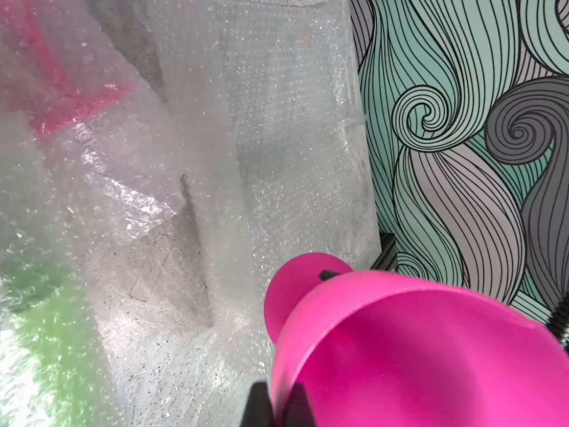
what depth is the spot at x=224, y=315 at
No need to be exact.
~36 cm.
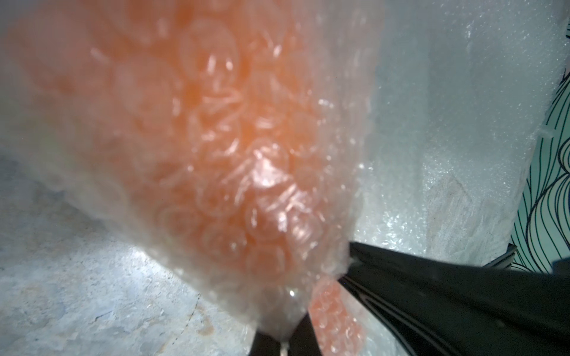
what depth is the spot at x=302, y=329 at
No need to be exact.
~7 cm.
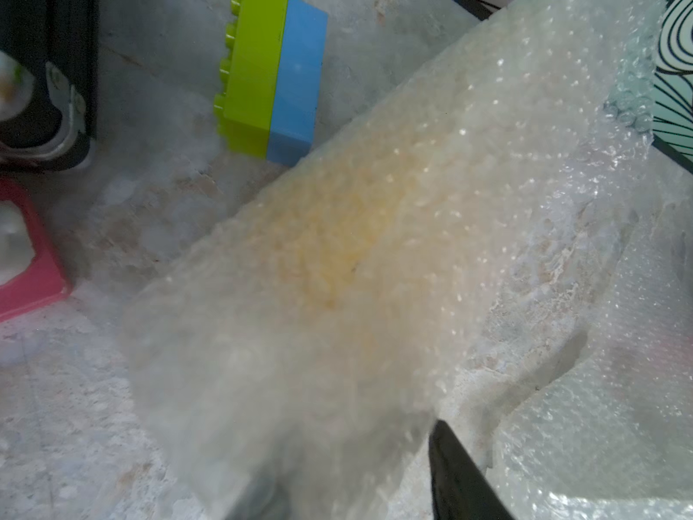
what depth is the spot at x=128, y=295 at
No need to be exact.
~14 cm.
